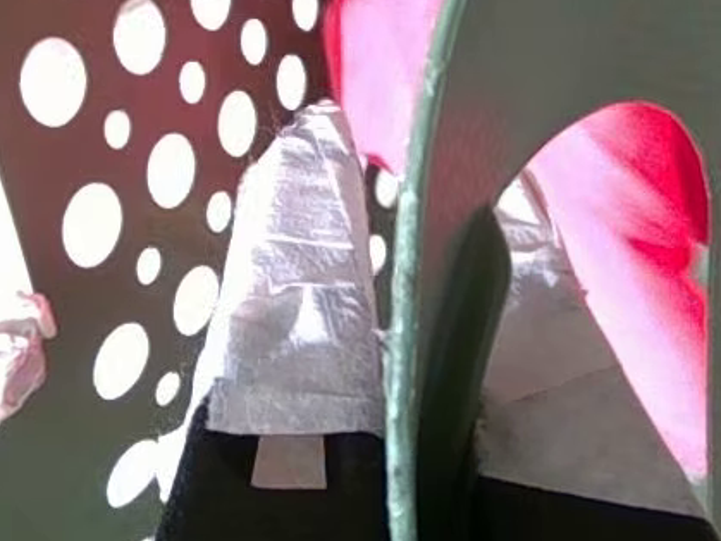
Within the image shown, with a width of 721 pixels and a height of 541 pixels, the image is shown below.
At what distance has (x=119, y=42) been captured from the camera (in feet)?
0.716

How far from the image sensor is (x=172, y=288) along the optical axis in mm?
235

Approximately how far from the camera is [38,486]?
0.698 feet

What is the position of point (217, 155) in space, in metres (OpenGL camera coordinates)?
(-0.032, 0.025, -0.241)

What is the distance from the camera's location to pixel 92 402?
0.222 m

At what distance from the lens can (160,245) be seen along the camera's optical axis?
231 millimetres

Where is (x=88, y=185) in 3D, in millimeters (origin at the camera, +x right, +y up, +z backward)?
(-54, 17, -217)

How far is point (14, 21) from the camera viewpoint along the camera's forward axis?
19.9 centimetres

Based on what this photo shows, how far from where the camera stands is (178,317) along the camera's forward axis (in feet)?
0.776

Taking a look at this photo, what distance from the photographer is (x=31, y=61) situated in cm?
20.4

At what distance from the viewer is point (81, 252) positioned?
8.61 inches
